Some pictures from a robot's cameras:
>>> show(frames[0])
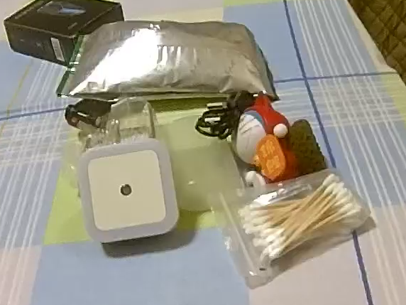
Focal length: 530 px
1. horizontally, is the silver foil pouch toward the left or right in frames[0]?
left
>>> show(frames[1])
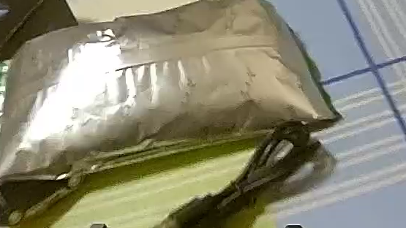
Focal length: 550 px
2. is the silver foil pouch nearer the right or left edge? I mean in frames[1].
left
